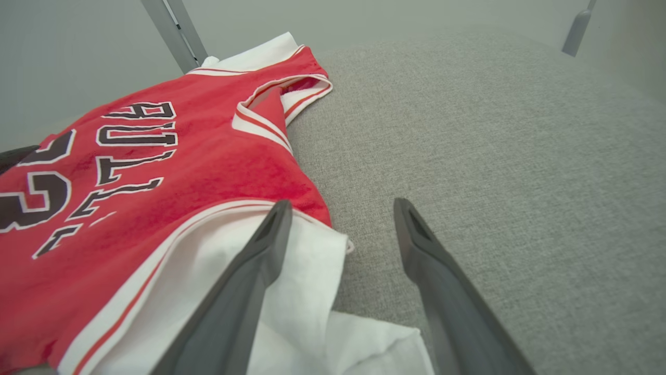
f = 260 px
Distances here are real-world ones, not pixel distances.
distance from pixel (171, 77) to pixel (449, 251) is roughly 28.6 inches
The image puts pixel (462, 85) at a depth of 8.7 inches.
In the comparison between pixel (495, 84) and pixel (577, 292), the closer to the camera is pixel (577, 292).
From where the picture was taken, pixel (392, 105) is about 8.3 inches away.
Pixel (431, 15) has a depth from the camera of 23.8 inches.
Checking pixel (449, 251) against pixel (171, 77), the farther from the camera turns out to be pixel (171, 77).
